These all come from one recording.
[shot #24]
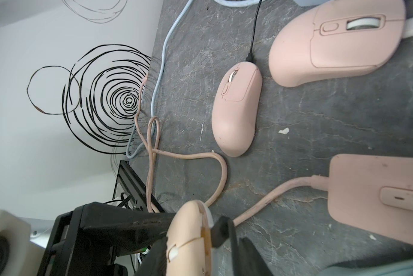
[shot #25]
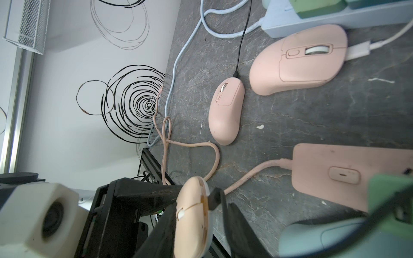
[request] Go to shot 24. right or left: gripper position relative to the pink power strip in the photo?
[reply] Left
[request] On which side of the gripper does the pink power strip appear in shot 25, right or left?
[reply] Right
